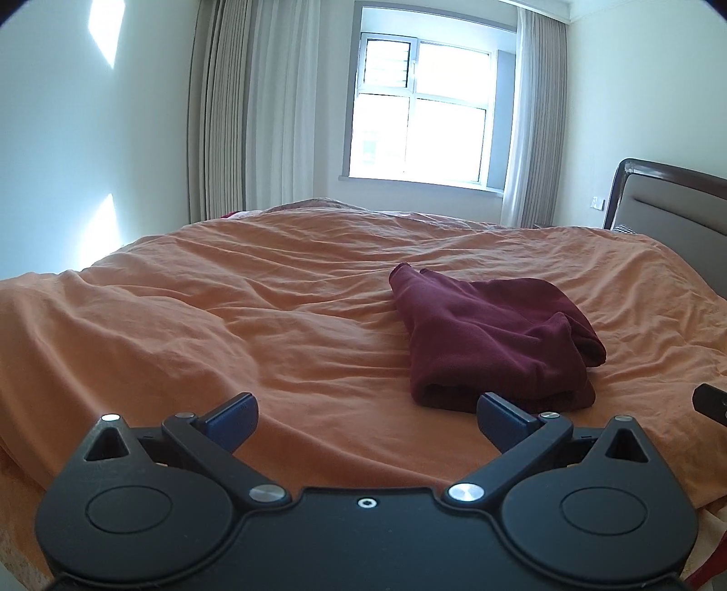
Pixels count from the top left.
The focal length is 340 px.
Which of the spot at (339, 443) and the spot at (525, 49) is at the greater distance from the camera?
=> The spot at (525, 49)
How far does the camera sit from the spot at (499, 121)? (in cm) Roughly is fine. Say it as you would aloud.
=> Two hundred ninety centimetres
I need to know: is the spot at (154, 435) nearer the camera than the spot at (221, 276) is? Write 1 for yes and 0 for no.
=> 1
Tell me the distance from the viewpoint to the spot at (129, 332). (in cm) Roughly is fine. Say it as you would aloud.
=> Twenty-eight centimetres
How far away from the viewer does the spot at (368, 66) sit? (in cm) Roughly is fine. Say it as you would aloud.
=> Two hundred eighty-five centimetres
Give me the direct distance from the spot at (525, 49) to the spot at (129, 332). (in cm) Roughly is fine. Say it as you would aloud.
=> Three hundred thirty-one centimetres
